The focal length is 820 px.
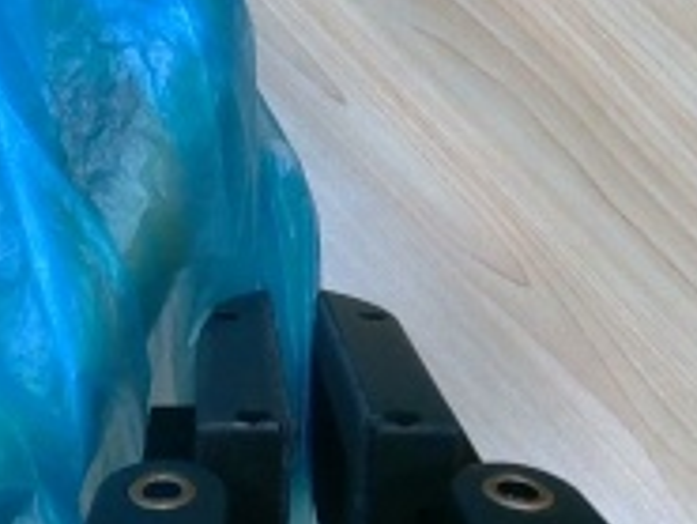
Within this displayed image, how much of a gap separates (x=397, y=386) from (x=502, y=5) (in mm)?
303

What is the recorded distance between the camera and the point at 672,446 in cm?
29.8

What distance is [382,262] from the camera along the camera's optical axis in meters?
0.304

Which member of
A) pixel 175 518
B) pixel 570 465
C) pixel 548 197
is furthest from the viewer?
pixel 548 197

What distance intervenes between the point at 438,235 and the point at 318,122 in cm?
6.3

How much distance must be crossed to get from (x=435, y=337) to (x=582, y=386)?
5.3 centimetres

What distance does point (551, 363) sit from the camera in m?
0.301

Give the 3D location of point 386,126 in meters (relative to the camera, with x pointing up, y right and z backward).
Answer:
(0.052, 0.013, -0.327)

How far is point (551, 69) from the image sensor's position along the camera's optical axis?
1.148 ft

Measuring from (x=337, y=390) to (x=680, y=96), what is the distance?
30.7 centimetres

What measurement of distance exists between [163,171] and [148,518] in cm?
6.2

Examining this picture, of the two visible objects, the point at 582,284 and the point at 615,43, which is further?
the point at 615,43

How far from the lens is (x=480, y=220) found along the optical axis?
318mm

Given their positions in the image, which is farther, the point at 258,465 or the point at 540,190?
the point at 540,190

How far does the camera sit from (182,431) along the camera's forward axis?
81 millimetres

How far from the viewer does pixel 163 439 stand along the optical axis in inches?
3.16

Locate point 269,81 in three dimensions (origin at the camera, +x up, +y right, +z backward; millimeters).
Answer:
(70, -32, -324)

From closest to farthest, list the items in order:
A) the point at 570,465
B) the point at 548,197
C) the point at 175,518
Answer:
the point at 175,518 → the point at 570,465 → the point at 548,197

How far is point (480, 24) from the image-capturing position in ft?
1.155

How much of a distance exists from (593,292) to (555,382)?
0.126 feet

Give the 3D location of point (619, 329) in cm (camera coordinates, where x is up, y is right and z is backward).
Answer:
(-2.5, 9.5, -31.1)

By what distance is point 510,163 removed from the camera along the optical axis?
32.9 cm

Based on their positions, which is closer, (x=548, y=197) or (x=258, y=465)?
(x=258, y=465)
